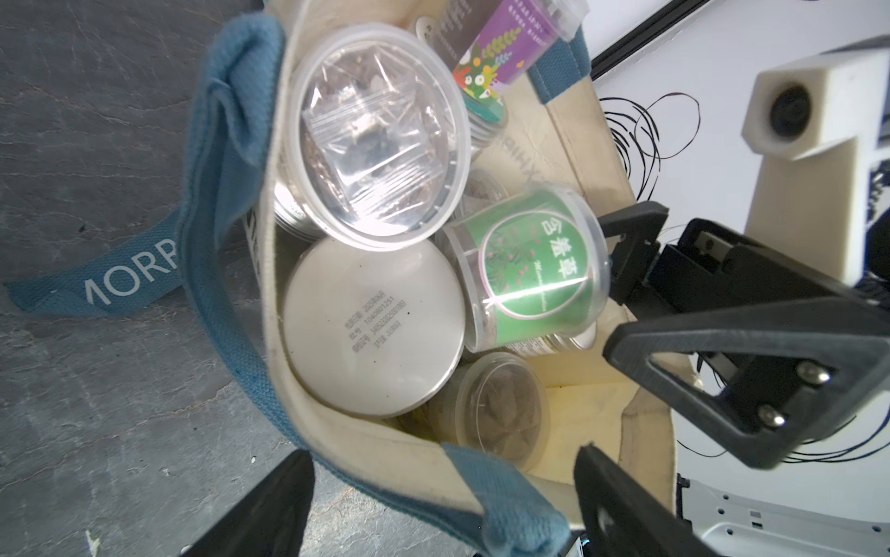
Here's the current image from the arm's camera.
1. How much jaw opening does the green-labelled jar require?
7.4 cm or so.
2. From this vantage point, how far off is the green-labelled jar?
Depth: 15.4 cm.
